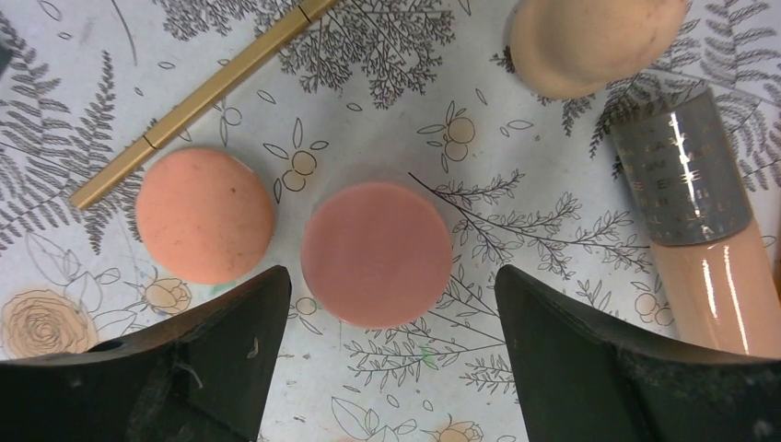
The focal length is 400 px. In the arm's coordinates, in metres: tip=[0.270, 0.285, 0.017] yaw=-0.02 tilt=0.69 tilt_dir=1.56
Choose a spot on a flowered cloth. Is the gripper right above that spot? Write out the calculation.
Flowered cloth: pixel (599, 262)
Going straight down, the gripper lands at: (392, 274)
Gap right in the picture ≈ 0.084 m
Gap up in the picture ≈ 0.000 m
Picture right, in the arm's axes = (cos(yaw), sin(yaw)) = (cos(-0.02), sin(-0.02)) = (1.000, -0.020)
Picture up, in the arm's axes = (-sin(yaw), cos(yaw)) = (0.020, 1.000)
Move = gap right · picture right + gap up · picture up = 0.084 · (1.000, -0.020) + 0.000 · (0.020, 1.000) = (0.084, -0.002) m
Goal = tip + move = (0.270, 0.285) + (0.084, -0.002) = (0.354, 0.283) m
Distance to move = √(0.084² + (-0.002)²) = 0.084 m
Lined up (within 0.02 m)? 0.084 ≥ 0.02, so no
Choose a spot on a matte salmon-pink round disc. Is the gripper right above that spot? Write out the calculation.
Matte salmon-pink round disc: pixel (378, 250)
Going straight down, the gripper lands at: (392, 274)
Gap right in the picture ≈ -0.004 m
Gap up in the picture ≈ 0.010 m
Picture right, in the arm's axes = (cos(yaw), sin(yaw)) = (cos(-0.02), sin(-0.02)) = (1.000, -0.020)
Picture up, in the arm's axes = (-sin(yaw), cos(yaw)) = (0.020, 1.000)
Move = gap right · picture right + gap up · picture up = -0.004 · (1.000, -0.020) + 0.010 · (0.020, 1.000) = (-0.004, 0.010) m
Goal = tip + move = (0.270, 0.285) + (-0.004, 0.010) = (0.266, 0.295) m
Distance to move = √((-0.004)² + 0.010²) = 0.011 m
Lined up (within 0.02 m)? 0.011 < 0.02, so yes
